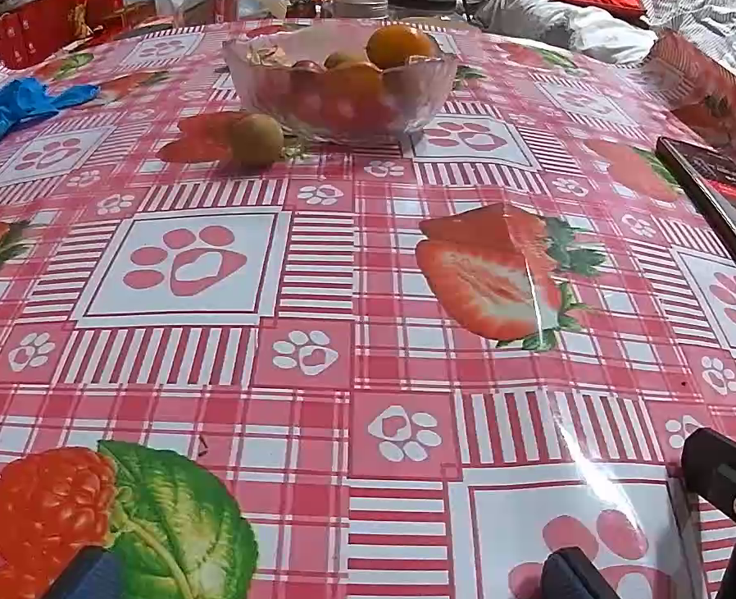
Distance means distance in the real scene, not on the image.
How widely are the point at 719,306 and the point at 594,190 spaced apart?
0.296ft

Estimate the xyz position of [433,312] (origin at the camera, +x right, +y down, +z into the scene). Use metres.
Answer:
(0.022, 0.004, 0.169)

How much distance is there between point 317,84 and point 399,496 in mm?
182

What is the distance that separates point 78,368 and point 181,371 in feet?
0.121

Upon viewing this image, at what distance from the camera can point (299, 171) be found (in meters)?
0.237

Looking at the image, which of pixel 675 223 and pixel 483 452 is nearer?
pixel 483 452

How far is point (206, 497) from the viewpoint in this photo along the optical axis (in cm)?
11.4

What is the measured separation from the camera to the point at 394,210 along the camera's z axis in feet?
0.704

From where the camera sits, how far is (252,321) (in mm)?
161

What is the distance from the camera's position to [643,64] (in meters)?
0.484

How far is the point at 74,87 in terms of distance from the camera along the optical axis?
0.349m

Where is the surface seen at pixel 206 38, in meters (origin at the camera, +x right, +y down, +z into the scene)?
(-0.155, -0.276, 0.456)

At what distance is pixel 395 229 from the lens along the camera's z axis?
0.204m

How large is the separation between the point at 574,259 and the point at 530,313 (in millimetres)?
46

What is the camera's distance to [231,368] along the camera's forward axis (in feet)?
0.479

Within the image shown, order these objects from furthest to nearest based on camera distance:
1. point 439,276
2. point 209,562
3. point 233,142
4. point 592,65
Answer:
point 592,65 > point 233,142 > point 439,276 > point 209,562

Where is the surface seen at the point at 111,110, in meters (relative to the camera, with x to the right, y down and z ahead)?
(-0.181, -0.148, 0.320)

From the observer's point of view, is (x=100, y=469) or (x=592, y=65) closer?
(x=100, y=469)

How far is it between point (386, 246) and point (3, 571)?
0.552 feet

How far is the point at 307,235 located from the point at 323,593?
134 millimetres

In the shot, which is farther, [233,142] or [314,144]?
[314,144]

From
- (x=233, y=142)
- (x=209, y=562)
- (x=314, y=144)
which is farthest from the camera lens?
(x=314, y=144)

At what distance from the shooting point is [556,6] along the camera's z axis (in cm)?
169.2
